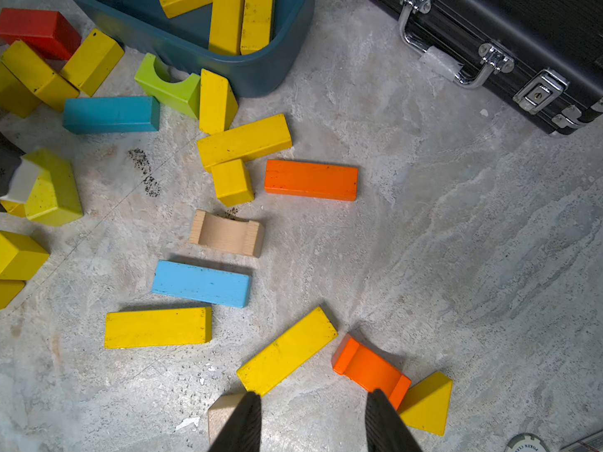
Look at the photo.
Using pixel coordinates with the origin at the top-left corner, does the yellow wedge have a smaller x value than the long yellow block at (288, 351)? no
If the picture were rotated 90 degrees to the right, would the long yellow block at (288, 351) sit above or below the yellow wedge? above
